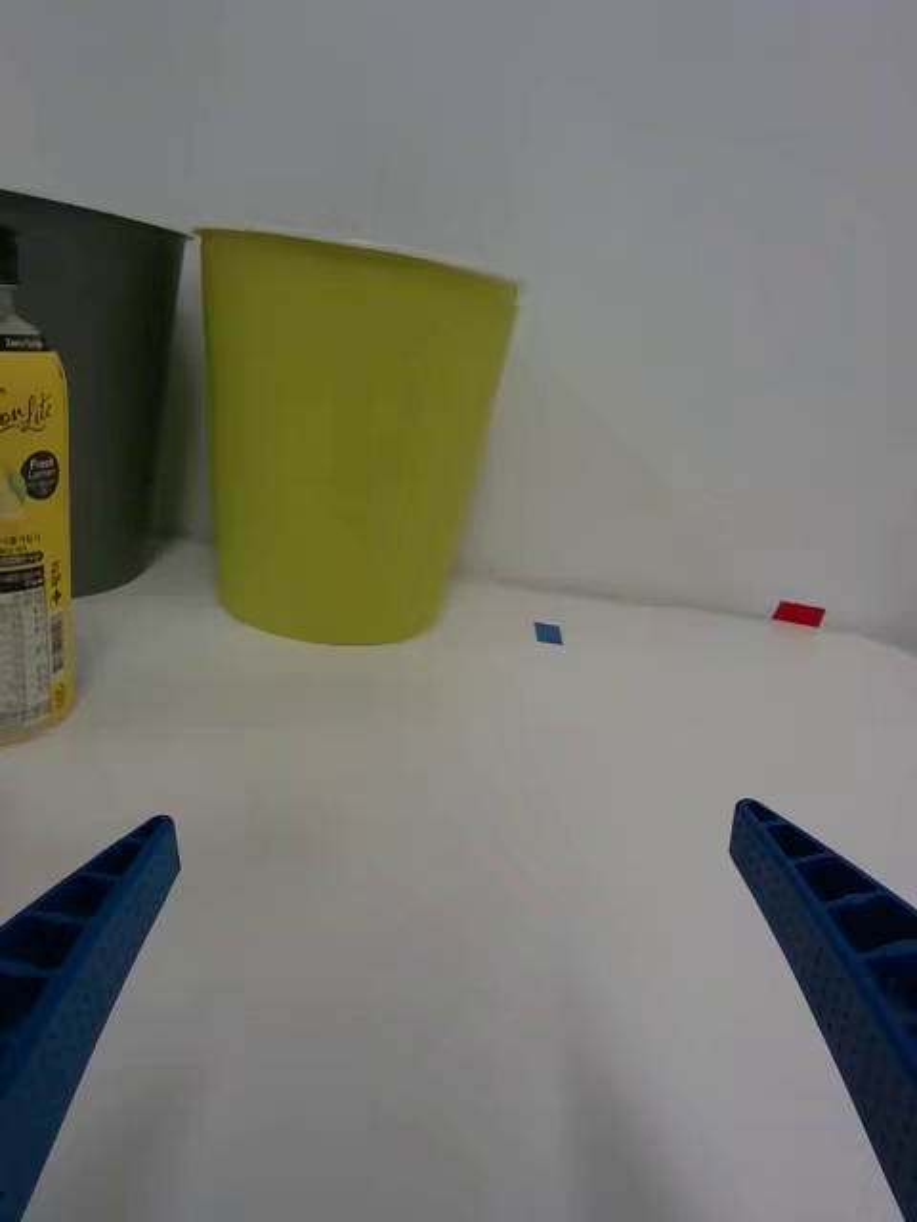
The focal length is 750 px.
Measured in 3D, the distance from the light green bin seen at (354, 440) to the yellow bottle seen at (29, 554) is 18 cm.
The true width of the light green bin is 17 cm.
The camera's distance to the yellow bottle comes out to 30 cm.
